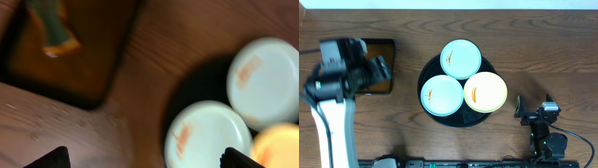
Q: Which way is the green-and-orange sponge located at [51, 22] from the gripper, left or right?
A: Left
Q: Is the plates located at [206, 145] left or right of the gripper, and by how much? I need it in cm.
A: 12.5 centimetres right
Q: Am I supposed to move up or down in my camera frame to point at the green-and-orange sponge located at [51, 22]?
A: Up
Q: how far ahead of the gripper tips is the green-and-orange sponge located at [51, 22] along its axis
I need it in cm.
A: Around 27.2 centimetres
Q: How far in front of the tool tip does the plates located at [206, 145] sit along the gripper's pointing direction, ignoring sideways offset? I need it in cm.
A: Around 23.5 centimetres
